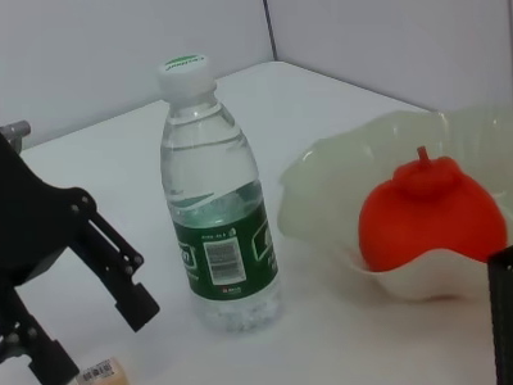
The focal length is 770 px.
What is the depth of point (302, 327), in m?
0.489
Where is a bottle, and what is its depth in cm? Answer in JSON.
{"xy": [216, 203], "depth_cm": 46.4}
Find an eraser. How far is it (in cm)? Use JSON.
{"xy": [96, 381], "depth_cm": 47.0}
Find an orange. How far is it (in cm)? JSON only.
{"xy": [434, 208], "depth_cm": 47.6}
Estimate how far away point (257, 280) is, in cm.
48.4
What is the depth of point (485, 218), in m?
0.472
